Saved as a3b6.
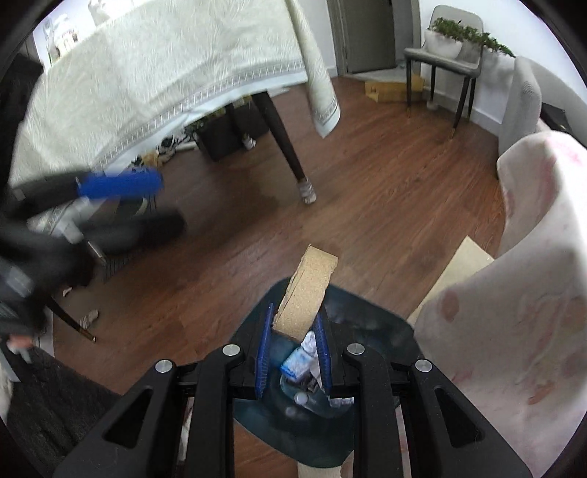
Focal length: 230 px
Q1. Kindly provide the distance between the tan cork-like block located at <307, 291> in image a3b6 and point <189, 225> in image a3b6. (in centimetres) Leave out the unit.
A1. 84.3

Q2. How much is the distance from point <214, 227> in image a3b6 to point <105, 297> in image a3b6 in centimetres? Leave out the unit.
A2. 62.4

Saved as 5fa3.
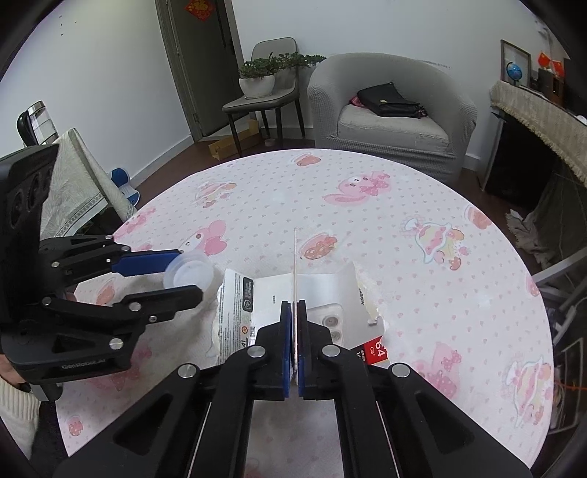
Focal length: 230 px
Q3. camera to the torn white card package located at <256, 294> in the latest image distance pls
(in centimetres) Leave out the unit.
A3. 14.4

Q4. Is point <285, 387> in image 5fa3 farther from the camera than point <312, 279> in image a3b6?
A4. No.

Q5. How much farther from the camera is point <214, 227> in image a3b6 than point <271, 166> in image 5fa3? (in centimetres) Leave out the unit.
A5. 52.4

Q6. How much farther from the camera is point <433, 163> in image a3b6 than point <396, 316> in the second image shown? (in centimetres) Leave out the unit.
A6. 66.2

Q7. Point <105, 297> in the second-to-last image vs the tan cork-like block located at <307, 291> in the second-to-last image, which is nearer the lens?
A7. tan cork-like block located at <307, 291> in the second-to-last image

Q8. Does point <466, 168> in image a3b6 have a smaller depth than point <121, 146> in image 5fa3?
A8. Yes.

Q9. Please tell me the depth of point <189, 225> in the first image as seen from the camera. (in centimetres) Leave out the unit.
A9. 83.2

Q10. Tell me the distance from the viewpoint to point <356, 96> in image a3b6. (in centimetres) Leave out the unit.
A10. 129.3

